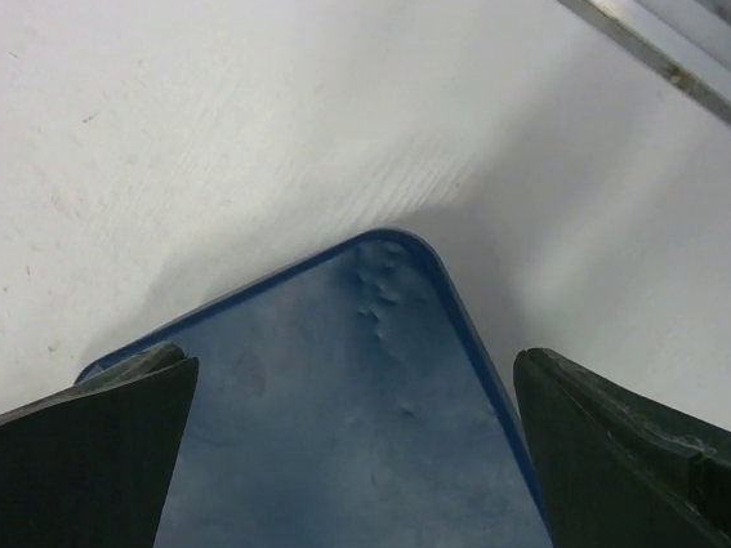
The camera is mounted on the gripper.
Distance, the spot at pixel (x=424, y=47) to the spot at pixel (x=295, y=141), in centimeters?
7.4 centimetres.

Would you say the spot at pixel (x=399, y=75) or the spot at pixel (x=134, y=485) is farther from the camera?
The spot at pixel (x=399, y=75).

Quick one: depth of the spot at pixel (x=170, y=307), in centimeters?
31.5 centimetres.

From the camera's point of view, which is nearer: the spot at pixel (x=177, y=225) or the spot at pixel (x=424, y=47)?
The spot at pixel (x=424, y=47).

Work out how far the spot at pixel (x=295, y=141) is from the camera's viewpoint. I need it in centimeters.
27.5 centimetres.

Checking: how far is the spot at pixel (x=593, y=172) from my camera right now, in centimeters?
23.6 centimetres.

What's the as-the-crow-flies distance from the spot at pixel (x=177, y=225) to the spot at pixel (x=399, y=75), in centimeters?
14.2 centimetres.

